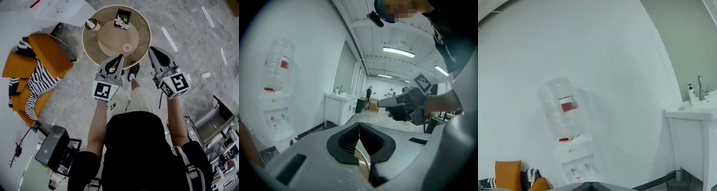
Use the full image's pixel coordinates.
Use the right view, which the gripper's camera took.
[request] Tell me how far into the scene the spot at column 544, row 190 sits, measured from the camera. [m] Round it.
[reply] 0.84
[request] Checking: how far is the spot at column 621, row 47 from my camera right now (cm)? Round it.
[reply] 113
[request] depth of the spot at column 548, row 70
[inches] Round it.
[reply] 43
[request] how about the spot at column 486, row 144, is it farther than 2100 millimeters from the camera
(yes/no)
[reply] no
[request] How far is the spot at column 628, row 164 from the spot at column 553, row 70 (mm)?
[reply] 1171
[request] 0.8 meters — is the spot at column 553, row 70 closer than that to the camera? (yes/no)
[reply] no
